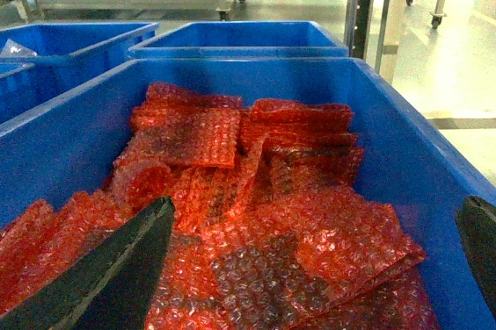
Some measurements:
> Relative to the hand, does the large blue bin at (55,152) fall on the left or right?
Left
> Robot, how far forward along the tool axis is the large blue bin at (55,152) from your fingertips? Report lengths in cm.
19.1 centimeters
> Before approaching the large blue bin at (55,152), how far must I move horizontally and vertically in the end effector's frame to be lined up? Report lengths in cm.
22.2 centimeters to the left, then 11.4 centimeters down
